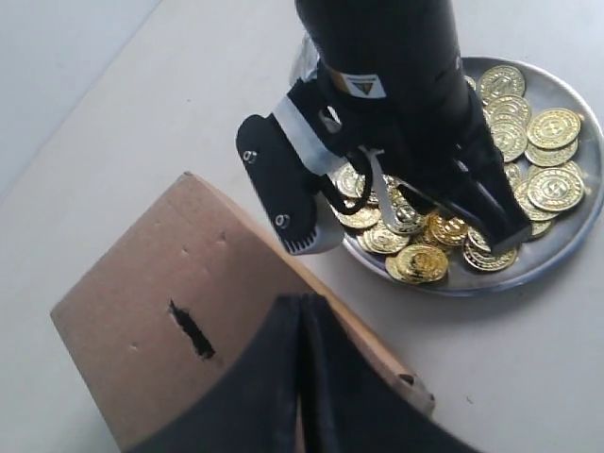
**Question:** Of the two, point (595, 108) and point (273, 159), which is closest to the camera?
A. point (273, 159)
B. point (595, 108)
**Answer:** A.

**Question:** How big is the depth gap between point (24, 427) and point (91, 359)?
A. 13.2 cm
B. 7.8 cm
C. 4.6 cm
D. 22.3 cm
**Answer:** A.

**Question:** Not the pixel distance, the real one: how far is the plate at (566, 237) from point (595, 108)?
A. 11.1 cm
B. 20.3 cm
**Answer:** A.

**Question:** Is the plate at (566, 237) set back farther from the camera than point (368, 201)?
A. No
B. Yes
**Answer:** A.

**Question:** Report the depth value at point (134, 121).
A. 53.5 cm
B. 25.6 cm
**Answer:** A.

